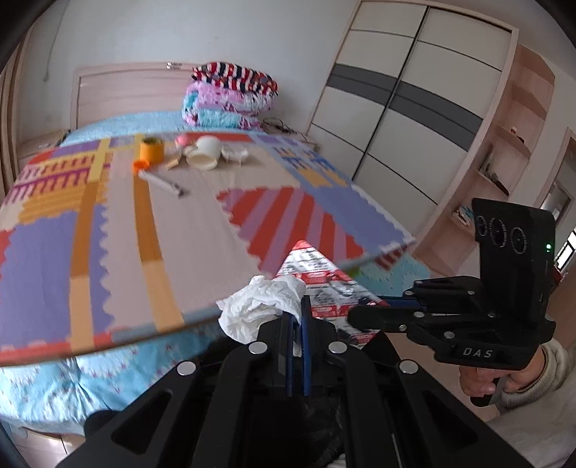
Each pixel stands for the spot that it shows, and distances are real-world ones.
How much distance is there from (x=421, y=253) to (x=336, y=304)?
1926 mm

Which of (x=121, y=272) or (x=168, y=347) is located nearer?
(x=121, y=272)

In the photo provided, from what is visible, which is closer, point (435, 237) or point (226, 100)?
point (226, 100)

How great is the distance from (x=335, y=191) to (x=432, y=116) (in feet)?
5.116

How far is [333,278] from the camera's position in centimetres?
15.6

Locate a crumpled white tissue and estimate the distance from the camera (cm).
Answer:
(259, 308), 12.3 cm

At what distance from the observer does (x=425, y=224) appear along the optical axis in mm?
1553

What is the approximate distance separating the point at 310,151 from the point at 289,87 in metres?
1.813

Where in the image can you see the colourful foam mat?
(122, 230)

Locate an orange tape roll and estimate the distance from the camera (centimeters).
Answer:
[152, 148], 32.2 centimeters

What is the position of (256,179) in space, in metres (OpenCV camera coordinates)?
(-0.058, -0.098, 0.405)

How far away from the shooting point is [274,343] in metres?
0.083

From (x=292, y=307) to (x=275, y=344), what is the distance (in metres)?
0.026

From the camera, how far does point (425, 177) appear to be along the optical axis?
4.923 feet

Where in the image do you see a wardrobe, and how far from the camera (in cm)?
(401,103), 151.8 cm

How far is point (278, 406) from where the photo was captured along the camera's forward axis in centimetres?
32.1

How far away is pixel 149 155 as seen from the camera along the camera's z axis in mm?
327

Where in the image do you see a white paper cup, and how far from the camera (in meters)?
[203,157], 0.370 meters

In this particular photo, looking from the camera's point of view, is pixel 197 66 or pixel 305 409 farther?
pixel 197 66

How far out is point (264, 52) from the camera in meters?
1.592

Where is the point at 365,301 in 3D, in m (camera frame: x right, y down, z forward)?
(0.054, 0.046, 0.147)

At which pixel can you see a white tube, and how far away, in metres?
(161,182), 0.306 metres

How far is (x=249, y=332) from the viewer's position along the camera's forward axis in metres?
0.129
